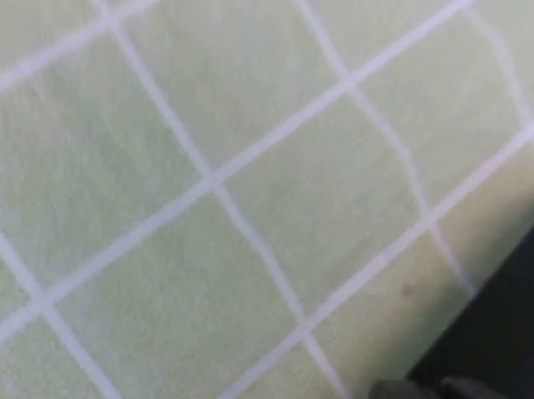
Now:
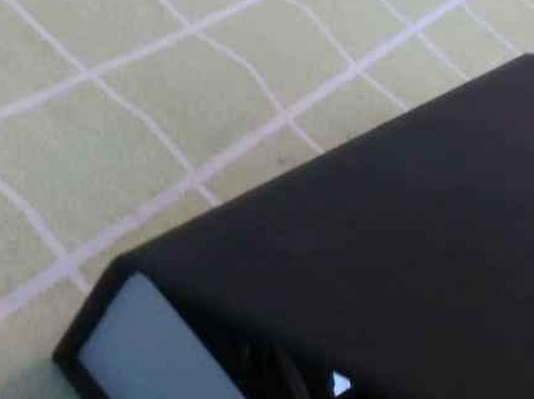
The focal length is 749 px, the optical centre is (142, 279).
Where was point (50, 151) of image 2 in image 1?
[154, 307]
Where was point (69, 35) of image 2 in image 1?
[198, 118]
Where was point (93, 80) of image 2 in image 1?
[216, 190]
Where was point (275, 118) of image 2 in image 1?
[415, 225]
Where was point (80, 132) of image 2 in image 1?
[190, 275]
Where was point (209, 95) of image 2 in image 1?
[347, 198]
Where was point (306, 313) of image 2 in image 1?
out of view
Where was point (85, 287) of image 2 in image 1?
out of view
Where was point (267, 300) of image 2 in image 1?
out of view
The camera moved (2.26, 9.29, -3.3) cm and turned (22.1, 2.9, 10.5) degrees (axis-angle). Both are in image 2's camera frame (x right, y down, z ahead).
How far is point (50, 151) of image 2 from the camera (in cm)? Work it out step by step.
In image 1: (154, 307)
Lens distortion: small
Without the rotation = (154, 307) rotated by (-22.1, -2.9, -10.5) degrees = (149, 615)
Parallax in y = 615 - 151 = 464 px
Pixels from centre = 615 - 279 = 336 px
Depth = (focal length * move down - pixels from centre * move ahead) / parallax = (749 * 9.29 - 336 * (-3.3)) / 464 = (6958.21 - (-1108.8)) / 464 = 8067.01 / 464 = 17.4 cm
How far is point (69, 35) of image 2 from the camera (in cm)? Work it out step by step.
In image 1: (198, 118)
Lens distortion: small
Without the rotation = (198, 118) rotated by (-22.1, -2.9, -10.5) degrees = (156, 405)
Parallax in y = 405 - 35 = 370 px
Pixels from centre = 405 - 279 = 126 px
Depth = (focal length * move down - pixels from centre * move ahead) / parallax = (749 * 9.29 - 126 * (-3.3)) / 370 = (6958.21 - (-415.8)) / 370 = 7374.01 / 370 = 19.9 cm
